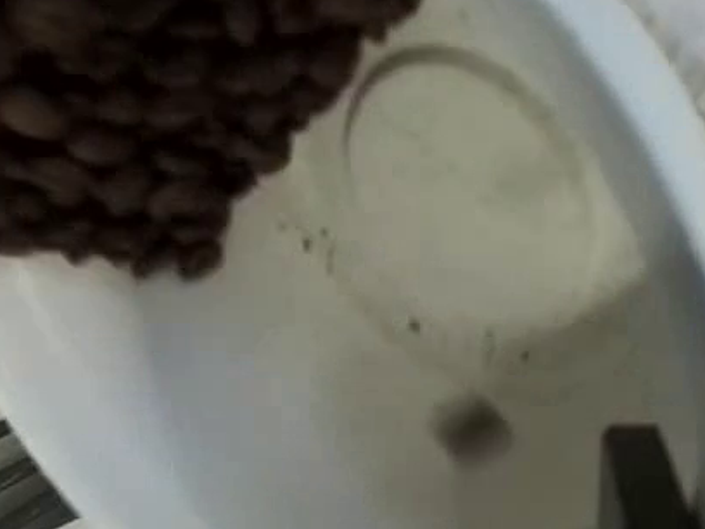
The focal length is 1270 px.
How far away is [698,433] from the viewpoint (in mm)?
141

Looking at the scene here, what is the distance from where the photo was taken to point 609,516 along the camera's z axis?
14.6cm

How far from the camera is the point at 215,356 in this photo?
0.249 meters

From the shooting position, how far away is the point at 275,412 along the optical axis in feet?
0.813

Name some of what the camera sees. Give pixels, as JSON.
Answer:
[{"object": "held bowl", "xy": [121, 38]}]

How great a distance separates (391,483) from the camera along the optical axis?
241 mm

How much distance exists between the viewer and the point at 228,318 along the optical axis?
249 millimetres

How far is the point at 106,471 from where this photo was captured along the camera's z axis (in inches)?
9.54

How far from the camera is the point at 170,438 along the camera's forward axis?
0.246 m
